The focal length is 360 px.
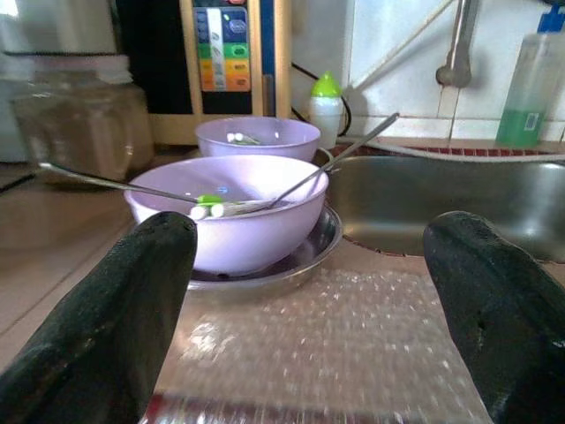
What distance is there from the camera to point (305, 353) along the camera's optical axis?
0.198 meters

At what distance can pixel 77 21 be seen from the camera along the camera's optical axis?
346 mm

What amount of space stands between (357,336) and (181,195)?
16.0 cm

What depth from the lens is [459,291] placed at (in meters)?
0.080

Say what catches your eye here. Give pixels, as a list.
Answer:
- metal plate [305, 260]

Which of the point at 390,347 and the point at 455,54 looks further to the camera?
the point at 455,54

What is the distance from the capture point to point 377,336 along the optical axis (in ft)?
0.685

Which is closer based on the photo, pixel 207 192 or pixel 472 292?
pixel 472 292

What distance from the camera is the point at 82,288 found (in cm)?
6.5

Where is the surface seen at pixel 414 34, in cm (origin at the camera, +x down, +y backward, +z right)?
(-26.3, -52.8, 19.3)

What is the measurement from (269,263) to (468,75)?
0.469 meters

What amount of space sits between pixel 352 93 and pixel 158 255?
59.6 centimetres

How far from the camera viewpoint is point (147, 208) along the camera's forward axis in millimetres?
213

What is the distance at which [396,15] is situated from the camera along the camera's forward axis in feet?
1.837

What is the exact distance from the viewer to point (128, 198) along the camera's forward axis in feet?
0.759

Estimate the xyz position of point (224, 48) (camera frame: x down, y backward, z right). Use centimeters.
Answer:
(-20.8, -45.4, -7.7)

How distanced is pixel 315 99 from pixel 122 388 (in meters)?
0.510

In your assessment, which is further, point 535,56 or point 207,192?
point 535,56
